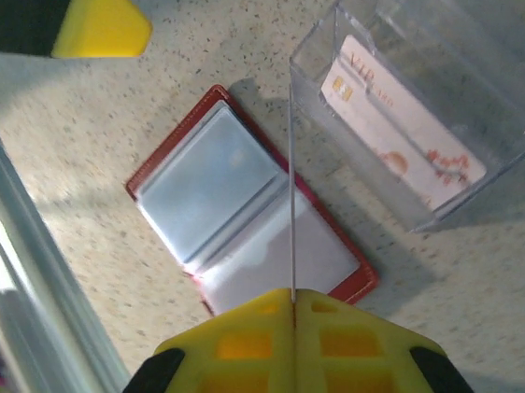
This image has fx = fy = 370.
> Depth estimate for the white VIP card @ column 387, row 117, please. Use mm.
I'd say 172 millimetres.
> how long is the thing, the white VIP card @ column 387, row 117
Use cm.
I'd put the white VIP card @ column 387, row 117 at 8.6 centimetres.
